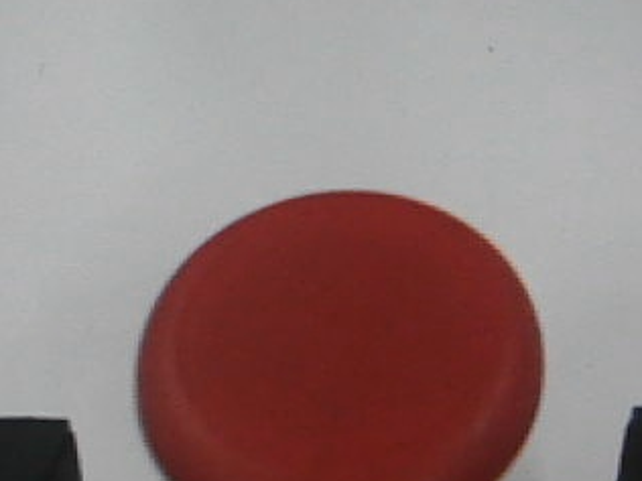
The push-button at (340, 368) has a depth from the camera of 9.3 centimetres.
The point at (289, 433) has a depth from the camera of 8.8 centimetres.
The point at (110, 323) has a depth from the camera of 18.5 centimetres.
